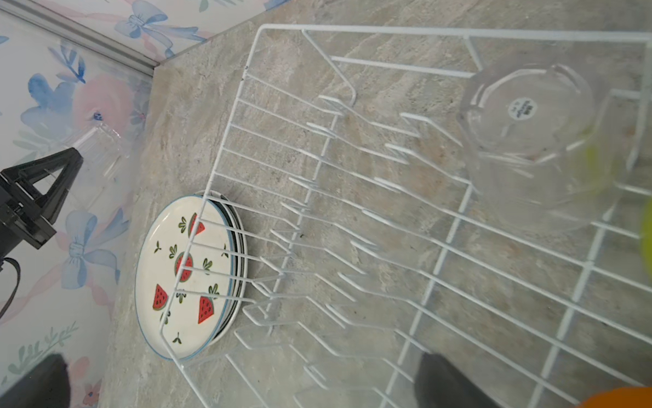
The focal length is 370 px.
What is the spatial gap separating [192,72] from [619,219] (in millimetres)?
602

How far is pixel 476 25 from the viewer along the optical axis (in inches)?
14.24

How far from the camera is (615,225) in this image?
297 mm

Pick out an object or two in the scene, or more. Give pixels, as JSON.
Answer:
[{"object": "plates", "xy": [187, 275]}]

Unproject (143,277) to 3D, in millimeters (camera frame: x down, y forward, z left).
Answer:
(107, 537, 284)

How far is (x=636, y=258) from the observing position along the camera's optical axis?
290mm

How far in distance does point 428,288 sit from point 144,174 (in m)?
0.57

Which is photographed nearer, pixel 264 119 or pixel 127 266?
pixel 264 119

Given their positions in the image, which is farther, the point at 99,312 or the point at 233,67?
the point at 99,312

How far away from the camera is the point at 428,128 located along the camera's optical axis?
1.227ft

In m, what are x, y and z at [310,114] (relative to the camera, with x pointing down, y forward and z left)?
(-0.105, 0.457, 0.023)

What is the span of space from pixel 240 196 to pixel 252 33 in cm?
24.4

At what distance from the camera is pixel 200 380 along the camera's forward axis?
1.633 feet

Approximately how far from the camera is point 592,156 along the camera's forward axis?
219 mm

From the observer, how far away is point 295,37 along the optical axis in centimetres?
49.1

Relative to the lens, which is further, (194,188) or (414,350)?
(194,188)

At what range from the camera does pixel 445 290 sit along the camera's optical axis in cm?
34.8

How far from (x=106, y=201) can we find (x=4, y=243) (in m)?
0.40
